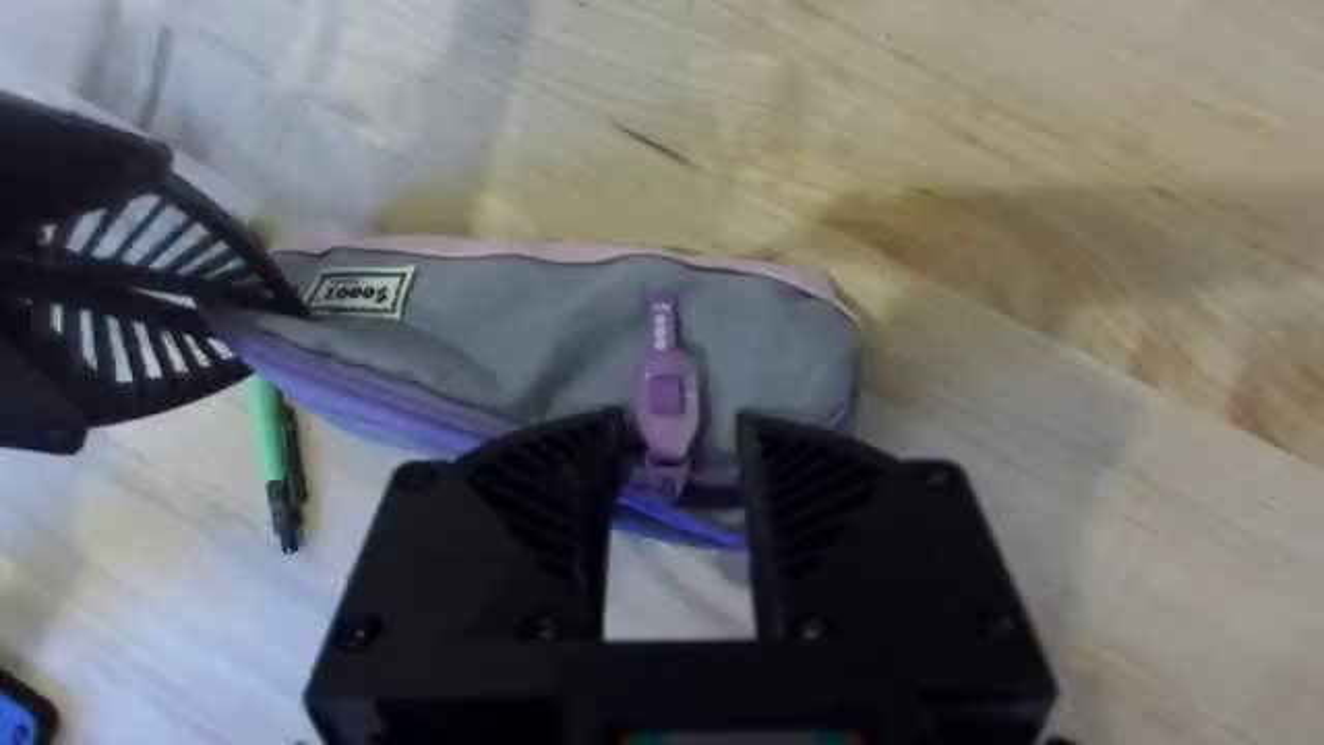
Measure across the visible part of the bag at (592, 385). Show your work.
Real span ≈ 18.7 cm
Endpoints: (224, 341), (849, 417)
Span in the image = √((849 - 224)² + (417 - 341)²) = 630 px
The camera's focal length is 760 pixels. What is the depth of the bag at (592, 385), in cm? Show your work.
Depth = focal length · real span / span in the image = 760 · 18.7 / 630 = 22.6 cm
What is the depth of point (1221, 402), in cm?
25.1
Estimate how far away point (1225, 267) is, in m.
0.246
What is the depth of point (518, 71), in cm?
28.9
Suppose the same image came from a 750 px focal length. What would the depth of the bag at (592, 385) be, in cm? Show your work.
Depth = focal length · real span / span in the image = 750 · 18.7 / 630 = 22.3 cm
